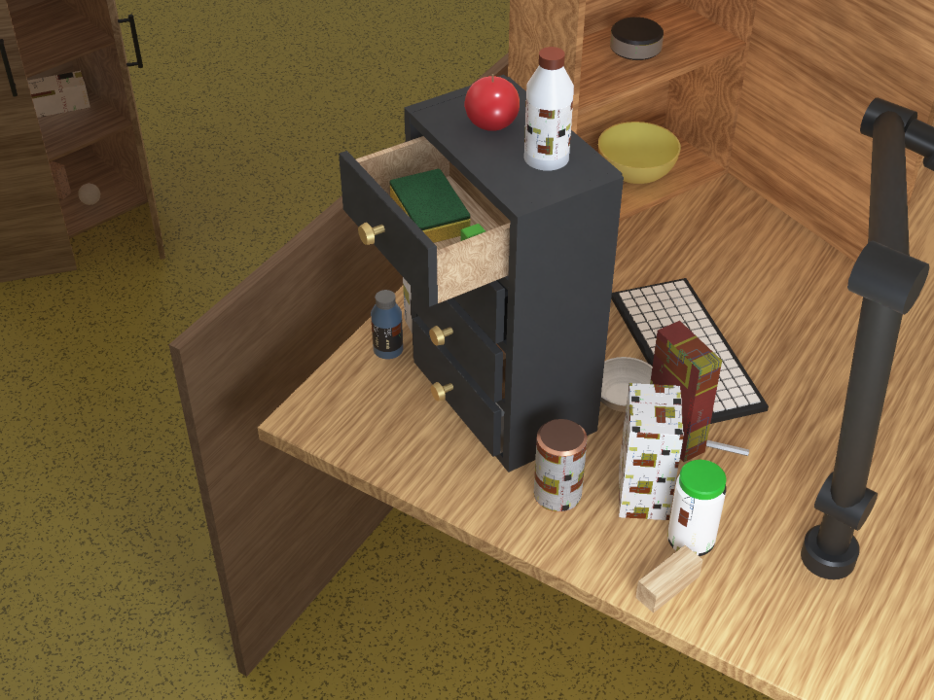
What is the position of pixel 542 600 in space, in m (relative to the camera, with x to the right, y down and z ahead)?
(0.148, 0.493, 2.585)

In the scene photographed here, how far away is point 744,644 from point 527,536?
0.314 m

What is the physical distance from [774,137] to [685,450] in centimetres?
65.8

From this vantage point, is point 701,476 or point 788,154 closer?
point 701,476

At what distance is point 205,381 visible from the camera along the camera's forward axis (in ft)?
6.445

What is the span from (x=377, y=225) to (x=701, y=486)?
521 mm

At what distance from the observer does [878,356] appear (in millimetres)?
1362

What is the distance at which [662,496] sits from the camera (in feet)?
5.726

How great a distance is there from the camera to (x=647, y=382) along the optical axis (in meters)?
1.950

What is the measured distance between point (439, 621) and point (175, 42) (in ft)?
7.620

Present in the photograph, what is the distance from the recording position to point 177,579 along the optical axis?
261.9 centimetres

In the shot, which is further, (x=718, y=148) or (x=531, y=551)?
(x=718, y=148)

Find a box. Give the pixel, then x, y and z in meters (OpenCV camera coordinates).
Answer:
(650, 451), at (0.235, 0.131, 1.687)

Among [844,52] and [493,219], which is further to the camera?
[844,52]

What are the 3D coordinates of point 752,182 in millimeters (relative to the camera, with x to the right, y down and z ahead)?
(501, -294, 2305)

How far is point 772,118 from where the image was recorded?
2196 millimetres

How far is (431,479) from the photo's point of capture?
183.1 centimetres

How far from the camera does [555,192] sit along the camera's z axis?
156.6cm
